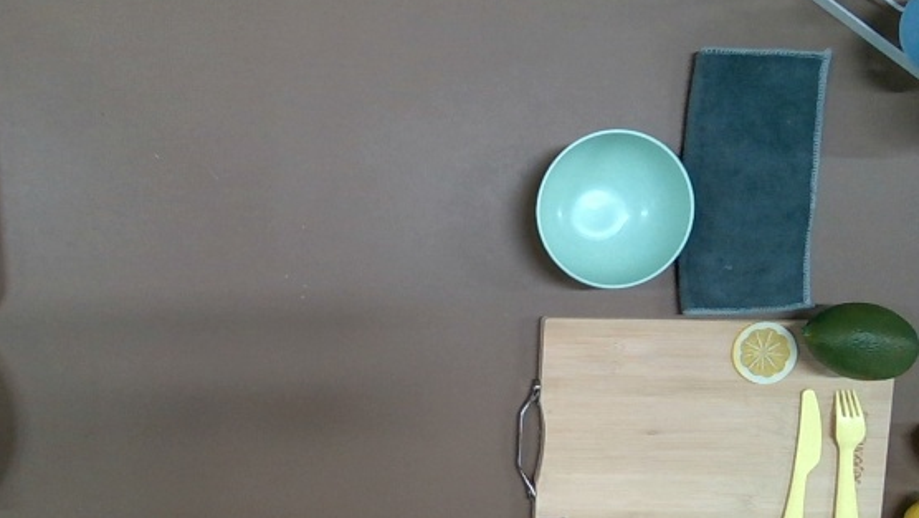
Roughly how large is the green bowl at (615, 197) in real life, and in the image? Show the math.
Real size ≈ 13.4 cm
Opposite edges: (614, 129), (614, 287)
Size in the image = 287 − 129 = 158 px
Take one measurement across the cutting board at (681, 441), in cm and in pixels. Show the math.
Real size ≈ 32.4 cm
Opposite edges: (544, 436), (886, 449)
Size in the image = √((886 − 544)² + (449 − 436)²) = 342 px
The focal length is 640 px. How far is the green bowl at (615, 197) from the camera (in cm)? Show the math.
Distance from the camera = focal length × real size / size in the image = 640 × 13.4 / 158 = 54.3 cm
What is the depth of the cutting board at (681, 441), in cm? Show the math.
Distance from the camera = focal length × real size / size in the image = 640 × 32.4 / 342 = 60.6 cm
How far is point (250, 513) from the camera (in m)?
0.63
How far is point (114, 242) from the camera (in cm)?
60.3
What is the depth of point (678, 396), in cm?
59.5
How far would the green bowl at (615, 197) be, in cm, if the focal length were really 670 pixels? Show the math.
Distance from the camera = focal length × real size / size in the image = 670 × 13.4 / 158 = 56.8 cm
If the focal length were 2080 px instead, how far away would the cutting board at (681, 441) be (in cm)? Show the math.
Distance from the camera = focal length × real size / size in the image = 2080 × 32.4 / 342 = 197.1 cm
